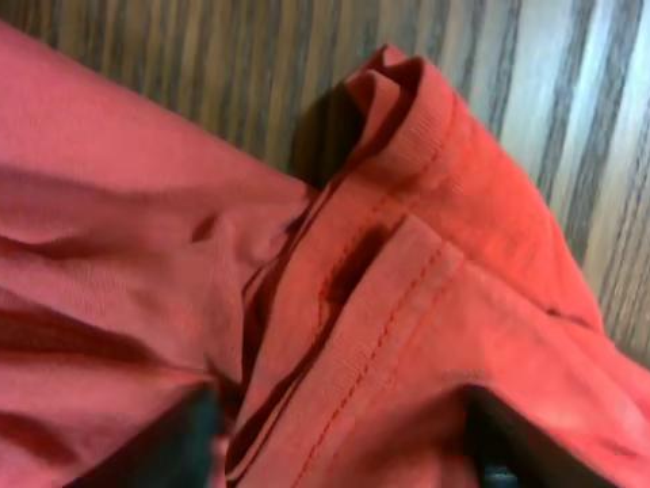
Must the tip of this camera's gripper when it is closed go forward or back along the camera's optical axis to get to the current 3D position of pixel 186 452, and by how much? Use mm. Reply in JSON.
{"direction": "back", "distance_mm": 21}

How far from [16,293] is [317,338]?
0.208 ft

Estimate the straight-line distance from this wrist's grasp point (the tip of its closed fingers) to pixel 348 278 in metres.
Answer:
0.03

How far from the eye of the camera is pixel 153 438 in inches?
2.69

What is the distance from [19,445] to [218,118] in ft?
0.28

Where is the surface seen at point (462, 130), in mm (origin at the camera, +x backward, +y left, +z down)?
(-88, -28, -23)

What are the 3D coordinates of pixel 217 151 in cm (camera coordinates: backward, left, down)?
(-10.0, 2.4, -2.1)

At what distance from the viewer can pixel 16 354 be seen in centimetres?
9.9

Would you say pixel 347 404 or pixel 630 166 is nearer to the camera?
pixel 347 404

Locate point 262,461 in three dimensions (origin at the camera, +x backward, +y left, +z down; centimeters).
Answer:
(-9.1, 1.3, 4.5)

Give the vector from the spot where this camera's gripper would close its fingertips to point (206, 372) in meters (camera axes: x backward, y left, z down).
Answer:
(-0.005, 0.032, -0.006)

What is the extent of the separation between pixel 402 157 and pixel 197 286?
5.1 centimetres

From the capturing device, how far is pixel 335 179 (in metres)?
0.10

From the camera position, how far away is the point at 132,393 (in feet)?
0.32

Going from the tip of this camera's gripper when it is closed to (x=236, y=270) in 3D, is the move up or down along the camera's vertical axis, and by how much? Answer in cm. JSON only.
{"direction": "up", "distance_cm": 2.9}

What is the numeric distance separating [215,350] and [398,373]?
1.57 inches

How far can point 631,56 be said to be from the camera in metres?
0.11

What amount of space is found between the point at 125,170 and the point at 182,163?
0.01m

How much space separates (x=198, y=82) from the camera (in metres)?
0.11

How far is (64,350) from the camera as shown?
0.10 m

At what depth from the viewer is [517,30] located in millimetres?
106

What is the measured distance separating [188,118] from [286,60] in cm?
2.7

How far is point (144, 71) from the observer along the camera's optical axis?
0.10 meters
